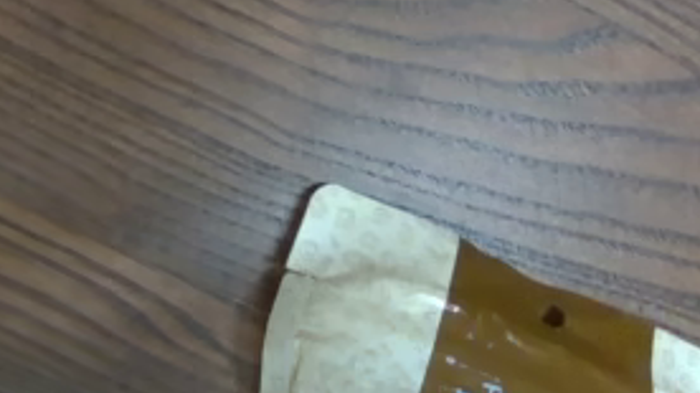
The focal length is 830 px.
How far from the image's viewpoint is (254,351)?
23.3 cm

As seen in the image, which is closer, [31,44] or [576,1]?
[31,44]

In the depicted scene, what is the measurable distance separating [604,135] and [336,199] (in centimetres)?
8.4

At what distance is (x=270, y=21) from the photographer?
235 mm

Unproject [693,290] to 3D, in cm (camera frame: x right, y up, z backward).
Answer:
(10.4, -2.9, -25.8)

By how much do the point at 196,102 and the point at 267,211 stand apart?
3.6 centimetres

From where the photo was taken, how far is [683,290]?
0.258 meters

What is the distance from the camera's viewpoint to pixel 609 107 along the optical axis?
25.4cm

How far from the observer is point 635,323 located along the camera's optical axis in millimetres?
252

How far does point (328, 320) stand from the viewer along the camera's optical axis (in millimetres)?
215

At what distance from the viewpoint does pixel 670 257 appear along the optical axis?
0.257 metres

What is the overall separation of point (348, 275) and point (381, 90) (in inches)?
2.19

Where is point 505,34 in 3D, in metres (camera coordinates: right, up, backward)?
(0.044, 0.046, -0.248)

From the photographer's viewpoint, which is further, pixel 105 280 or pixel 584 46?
pixel 584 46

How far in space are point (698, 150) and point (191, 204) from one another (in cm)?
15.2

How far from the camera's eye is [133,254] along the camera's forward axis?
8.96 inches

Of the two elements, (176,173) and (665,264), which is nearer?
(176,173)

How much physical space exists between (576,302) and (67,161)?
0.152 m

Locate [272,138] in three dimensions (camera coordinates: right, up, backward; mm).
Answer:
(-22, 16, -235)

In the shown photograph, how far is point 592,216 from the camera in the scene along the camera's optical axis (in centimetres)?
25.2

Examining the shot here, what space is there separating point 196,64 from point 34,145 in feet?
0.165
